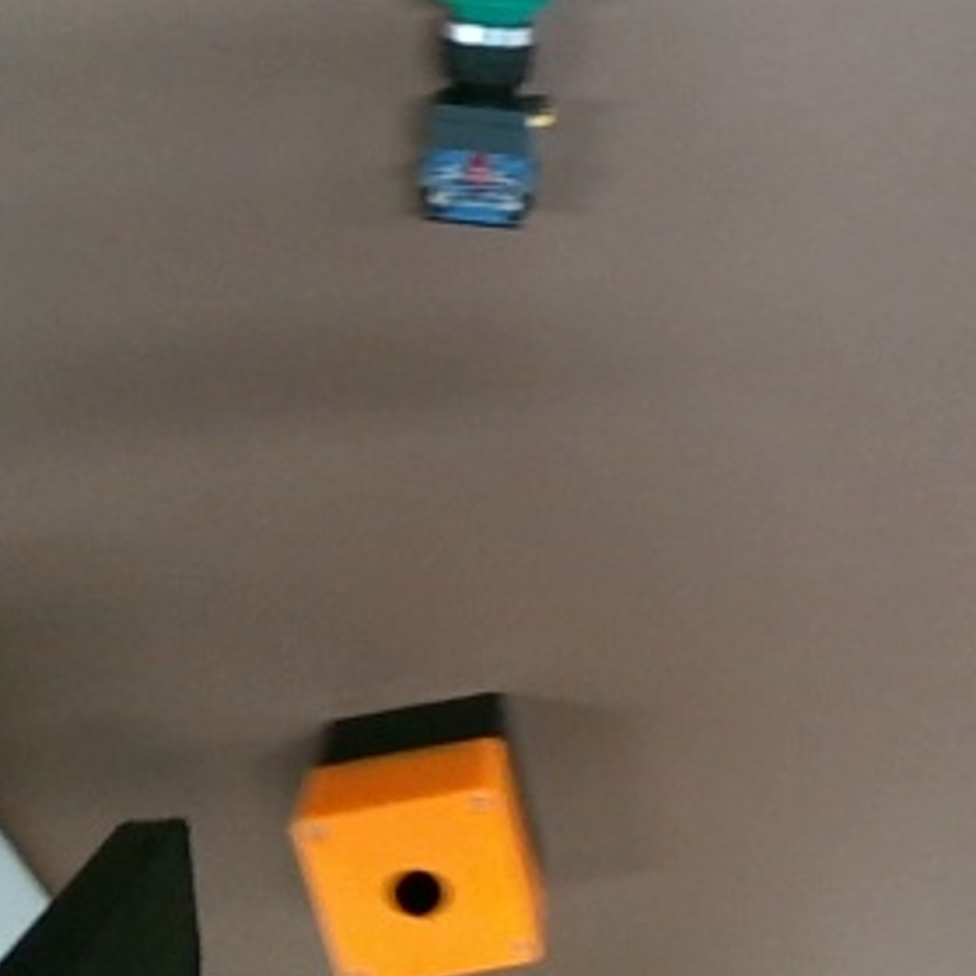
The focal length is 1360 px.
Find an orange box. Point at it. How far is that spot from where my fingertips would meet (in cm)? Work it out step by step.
Where the fingertips would meet: at (594, 837), depth ≈ 16.4 cm
Orange box: at (414, 855), depth ≈ 48.2 cm
Forward = object depth - fingertip depth = 48.2 - 16.4 = 31.8 cm
Right of the fingertips ≈ -8.5 cm
Down from the fingertips ≈ 12.3 cm
Total distance = √(forward² + right² + down²) = √(31.8² + (-8.5)² + 12.3²) = 35.1 cm
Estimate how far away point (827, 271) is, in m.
0.488
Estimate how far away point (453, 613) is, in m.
0.522
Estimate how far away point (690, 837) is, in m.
0.561
